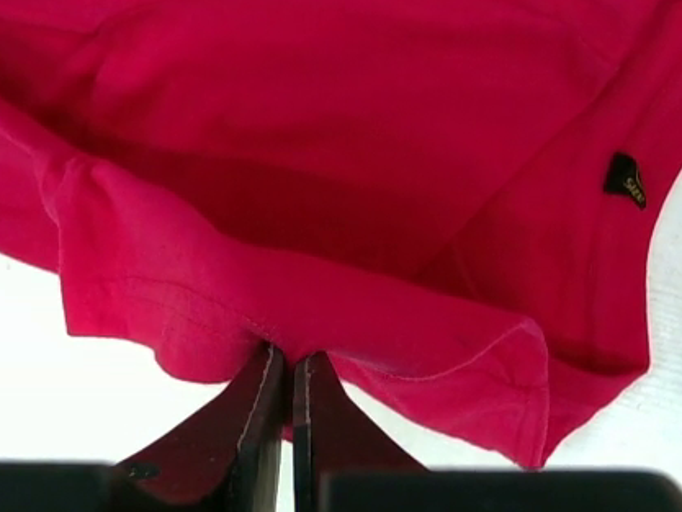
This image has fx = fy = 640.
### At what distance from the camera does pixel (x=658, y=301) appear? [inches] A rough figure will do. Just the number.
11

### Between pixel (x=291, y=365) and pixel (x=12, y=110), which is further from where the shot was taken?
pixel (x=12, y=110)

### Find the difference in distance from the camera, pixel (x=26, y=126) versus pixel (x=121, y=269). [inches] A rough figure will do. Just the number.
2

